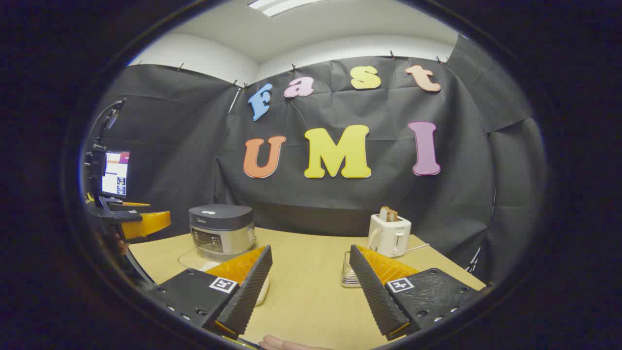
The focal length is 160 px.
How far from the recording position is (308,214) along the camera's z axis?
2.794 feet

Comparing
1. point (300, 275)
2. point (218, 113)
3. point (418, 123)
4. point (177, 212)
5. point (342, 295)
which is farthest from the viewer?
point (218, 113)

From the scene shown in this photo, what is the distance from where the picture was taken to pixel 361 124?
764 mm

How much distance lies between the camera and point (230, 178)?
1.10 meters

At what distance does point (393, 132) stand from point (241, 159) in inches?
41.01

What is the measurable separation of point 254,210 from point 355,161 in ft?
2.34

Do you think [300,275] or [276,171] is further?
[276,171]

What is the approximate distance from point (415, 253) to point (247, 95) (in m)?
1.82

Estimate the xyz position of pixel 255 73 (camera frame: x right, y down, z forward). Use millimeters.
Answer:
(-667, -1619, 1380)

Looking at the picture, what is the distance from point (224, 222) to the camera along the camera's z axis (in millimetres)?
458

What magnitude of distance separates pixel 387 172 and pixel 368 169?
0.10 metres

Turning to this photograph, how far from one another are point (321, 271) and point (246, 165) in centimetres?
94.3

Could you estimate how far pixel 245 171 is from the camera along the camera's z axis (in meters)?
1.07

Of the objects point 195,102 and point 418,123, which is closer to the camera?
point 418,123

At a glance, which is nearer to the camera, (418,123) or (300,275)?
(300,275)

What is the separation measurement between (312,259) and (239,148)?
105.5 cm

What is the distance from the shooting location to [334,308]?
261mm

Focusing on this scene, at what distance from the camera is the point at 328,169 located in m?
0.83

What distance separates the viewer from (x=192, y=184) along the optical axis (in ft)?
3.29

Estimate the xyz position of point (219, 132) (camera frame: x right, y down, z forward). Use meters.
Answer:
(-0.812, -0.579, 1.191)

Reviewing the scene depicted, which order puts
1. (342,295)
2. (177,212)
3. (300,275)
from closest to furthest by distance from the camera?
(342,295) → (300,275) → (177,212)

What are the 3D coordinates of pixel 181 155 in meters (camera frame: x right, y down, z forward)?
(-0.980, -0.296, 0.898)

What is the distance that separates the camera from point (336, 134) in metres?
0.82
